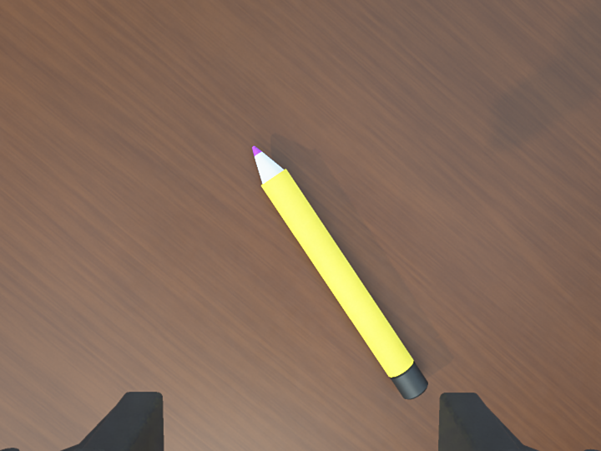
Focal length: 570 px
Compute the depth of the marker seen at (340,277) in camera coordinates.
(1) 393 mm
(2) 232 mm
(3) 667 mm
(2) 232 mm
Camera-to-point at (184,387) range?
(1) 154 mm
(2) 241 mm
(2) 241 mm
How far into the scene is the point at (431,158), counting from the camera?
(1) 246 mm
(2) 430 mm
(1) 246 mm
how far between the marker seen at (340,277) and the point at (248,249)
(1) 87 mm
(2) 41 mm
(2) 41 mm
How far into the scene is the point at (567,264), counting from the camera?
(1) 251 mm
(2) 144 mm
(1) 251 mm
